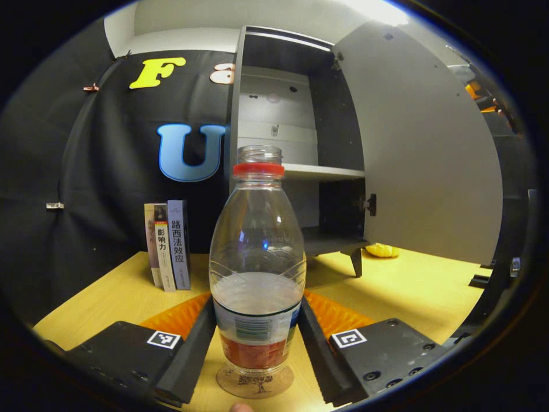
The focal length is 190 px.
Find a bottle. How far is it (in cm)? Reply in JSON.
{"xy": [257, 255], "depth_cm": 9.6}
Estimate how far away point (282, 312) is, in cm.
9.3
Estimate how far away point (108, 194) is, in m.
0.653
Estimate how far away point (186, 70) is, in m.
0.720
